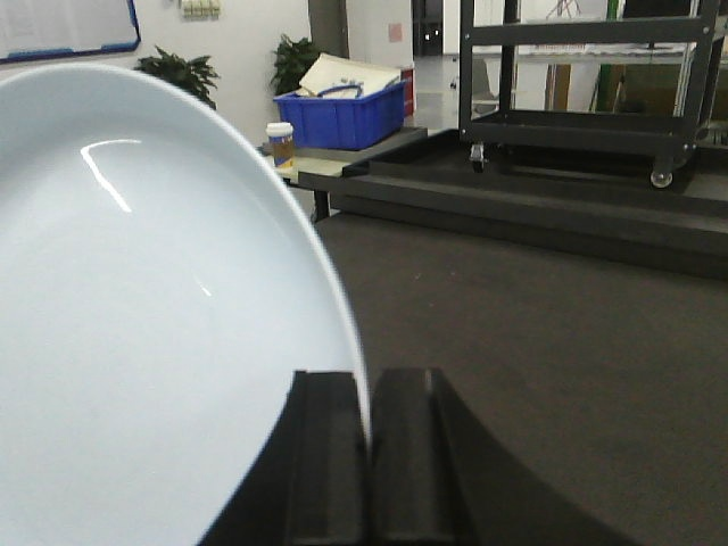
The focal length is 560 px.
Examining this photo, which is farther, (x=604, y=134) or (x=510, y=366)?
(x=604, y=134)

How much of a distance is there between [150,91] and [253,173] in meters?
0.038

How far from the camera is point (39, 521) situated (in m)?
0.160

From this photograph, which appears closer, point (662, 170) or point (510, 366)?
point (510, 366)

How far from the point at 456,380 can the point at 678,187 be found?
1157 millimetres

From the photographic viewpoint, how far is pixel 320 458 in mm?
85

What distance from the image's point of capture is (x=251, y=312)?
0.165 metres

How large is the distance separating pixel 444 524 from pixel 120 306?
128 mm

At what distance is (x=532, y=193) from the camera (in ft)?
4.116

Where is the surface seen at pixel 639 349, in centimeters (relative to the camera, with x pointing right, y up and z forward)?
(34.8, -12.1, 71.5)

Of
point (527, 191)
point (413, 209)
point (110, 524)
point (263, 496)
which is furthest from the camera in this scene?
point (527, 191)

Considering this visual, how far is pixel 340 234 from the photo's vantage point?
1135mm

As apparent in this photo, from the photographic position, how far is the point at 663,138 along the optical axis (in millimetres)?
1447

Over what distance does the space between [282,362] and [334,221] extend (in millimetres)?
1060

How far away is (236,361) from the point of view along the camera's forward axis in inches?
6.50

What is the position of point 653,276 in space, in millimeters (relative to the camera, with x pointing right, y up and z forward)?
(452, -36, 886)

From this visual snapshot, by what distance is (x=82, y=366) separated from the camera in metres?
0.169

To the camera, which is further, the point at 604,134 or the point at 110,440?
the point at 604,134

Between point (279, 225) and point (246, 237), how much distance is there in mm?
13

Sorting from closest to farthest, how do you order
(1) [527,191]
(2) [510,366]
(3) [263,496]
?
(3) [263,496]
(2) [510,366]
(1) [527,191]

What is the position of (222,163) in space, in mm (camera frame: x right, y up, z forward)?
(-41, 27, 165)

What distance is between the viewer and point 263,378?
0.163m

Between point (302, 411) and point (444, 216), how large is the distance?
1033mm
